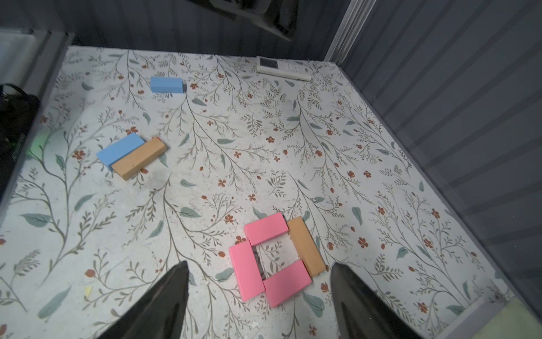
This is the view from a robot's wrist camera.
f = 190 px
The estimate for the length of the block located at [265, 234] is 2.5 in.
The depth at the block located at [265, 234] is 10.7 in.
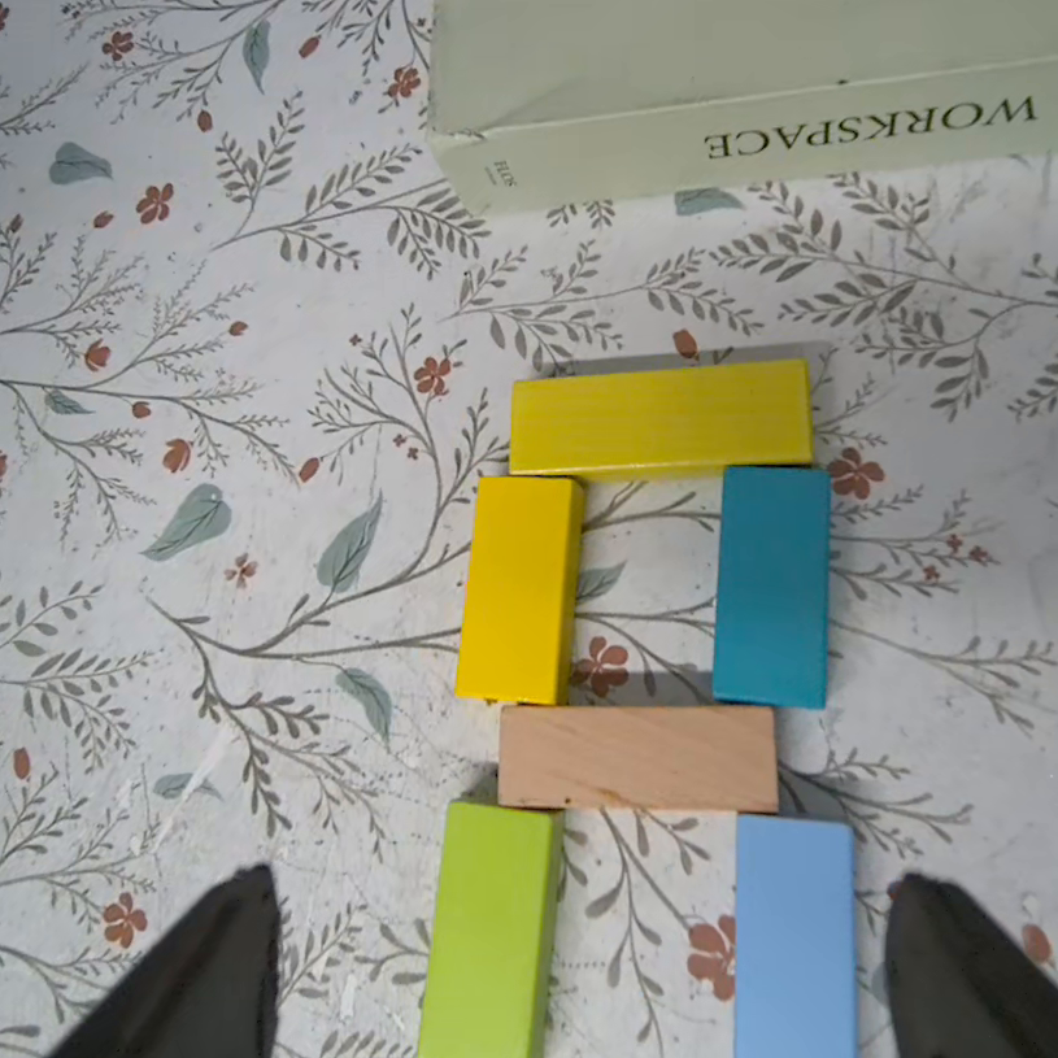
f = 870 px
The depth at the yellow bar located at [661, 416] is 10.3 in.
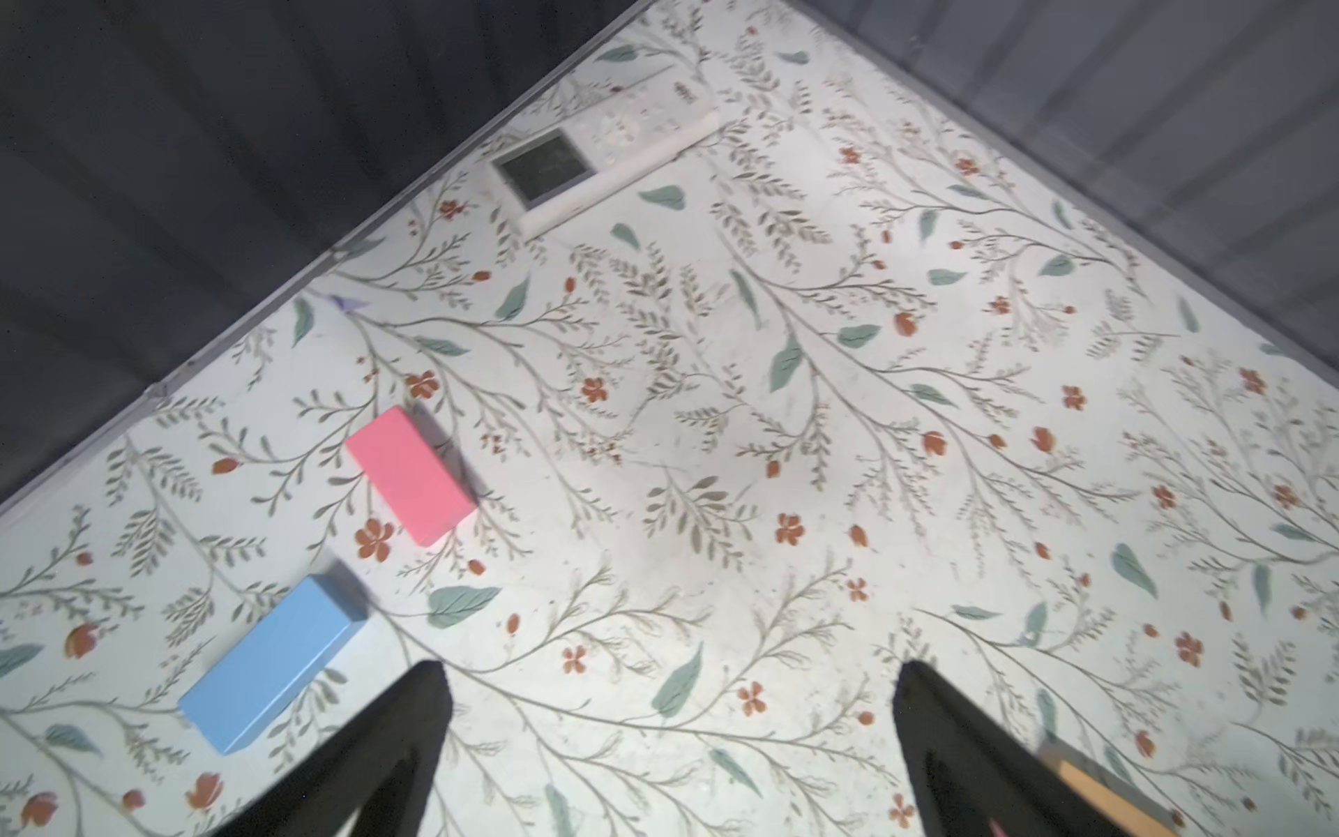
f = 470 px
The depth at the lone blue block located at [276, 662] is 7.6 in.
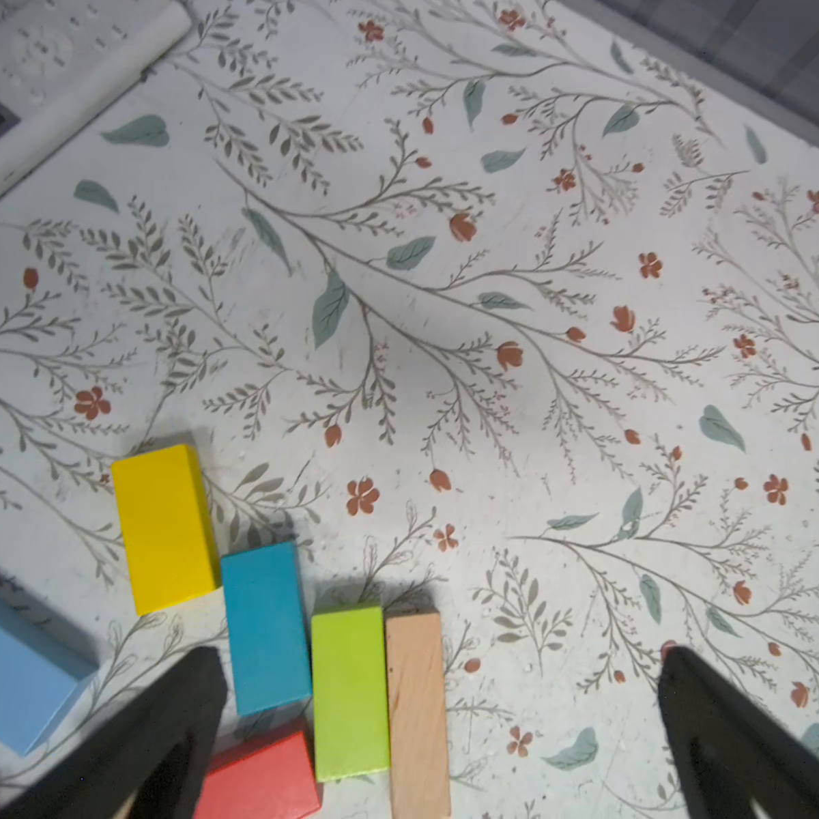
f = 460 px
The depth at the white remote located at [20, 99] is 8.3 in.
